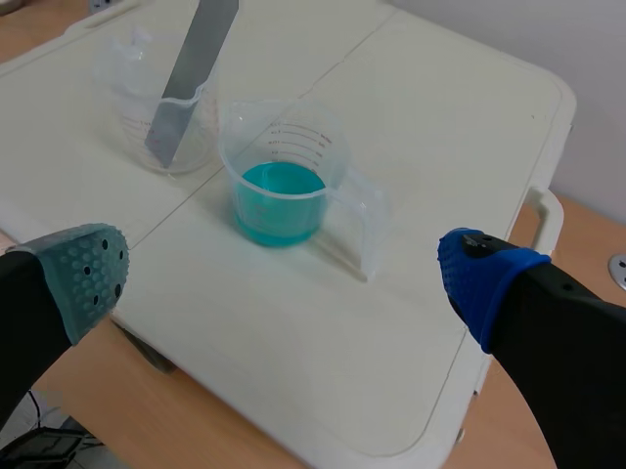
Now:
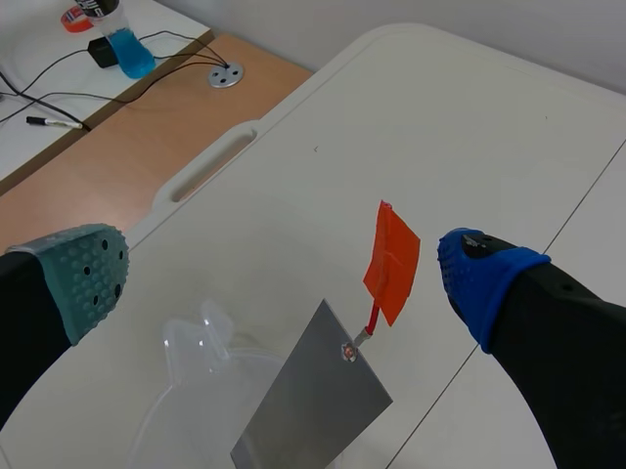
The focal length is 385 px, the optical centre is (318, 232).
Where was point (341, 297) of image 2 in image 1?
[218, 81]
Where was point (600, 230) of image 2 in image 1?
[371, 57]
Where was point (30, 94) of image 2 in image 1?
out of view
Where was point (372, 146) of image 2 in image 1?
[237, 12]
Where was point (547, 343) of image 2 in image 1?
on the gripper
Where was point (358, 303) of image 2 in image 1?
[229, 84]
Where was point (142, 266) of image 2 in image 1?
[61, 62]
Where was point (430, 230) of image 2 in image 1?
[275, 53]
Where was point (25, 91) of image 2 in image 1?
out of view
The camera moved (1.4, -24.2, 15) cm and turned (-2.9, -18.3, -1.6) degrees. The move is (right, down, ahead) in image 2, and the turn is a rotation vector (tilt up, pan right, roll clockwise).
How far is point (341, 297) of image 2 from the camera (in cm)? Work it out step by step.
Match in image 1: (218, 81)
Lens distortion: small
Corrected for the turn = (218, 81) rotated by (2.9, 18.3, 1.6) degrees = (347, 62)
Shift in y = 62 - 297 = -235 px
Pixels from centre = 62 - 232 = -170 px
Depth = (focal length * move down - pixels from centre * move ahead) / shift = (385 * (-24.2) - (-170) * 15) / (-235) = (-9317 - (-2550)) / (-235) = -6767 / (-235) = 28.8 cm
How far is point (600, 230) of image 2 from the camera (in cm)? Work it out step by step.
Match in image 1: (371, 57)
Lens distortion: small
Corrected for the turn = (371, 57) rotated by (2.9, 18.3, 1.6) degrees = (517, 16)
Shift in y = 16 - 230 = -214 px
Pixels from centre = 16 - 232 = -216 px
Depth = (focal length * move down - pixels from centre * move ahead) / shift = (385 * (-24.2) - (-216) * 15) / (-214) = (-9317 - (-3240)) / (-214) = -6077 / (-214) = 28.4 cm
